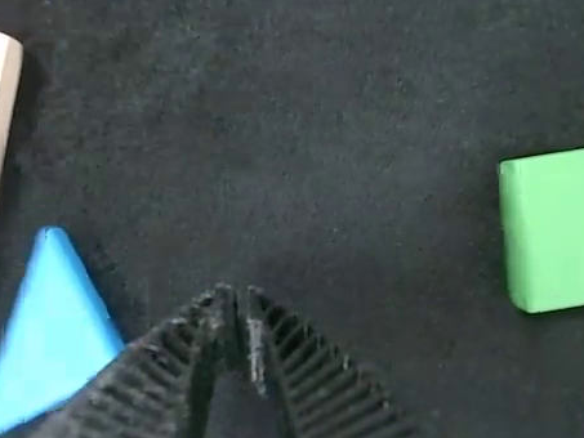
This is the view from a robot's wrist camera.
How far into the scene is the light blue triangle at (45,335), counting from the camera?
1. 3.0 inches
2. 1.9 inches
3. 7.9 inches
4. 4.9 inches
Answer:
4
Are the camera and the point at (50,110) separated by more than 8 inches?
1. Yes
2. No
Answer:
2
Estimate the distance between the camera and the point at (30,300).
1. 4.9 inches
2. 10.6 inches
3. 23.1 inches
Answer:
1
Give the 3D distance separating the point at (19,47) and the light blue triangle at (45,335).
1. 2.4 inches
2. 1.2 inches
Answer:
1
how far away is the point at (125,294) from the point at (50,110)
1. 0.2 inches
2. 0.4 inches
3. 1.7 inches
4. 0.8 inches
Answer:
3
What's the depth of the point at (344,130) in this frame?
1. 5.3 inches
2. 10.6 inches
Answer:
1
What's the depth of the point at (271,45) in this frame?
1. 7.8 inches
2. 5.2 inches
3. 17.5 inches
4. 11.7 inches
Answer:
2
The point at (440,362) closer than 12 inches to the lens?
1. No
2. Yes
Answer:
2
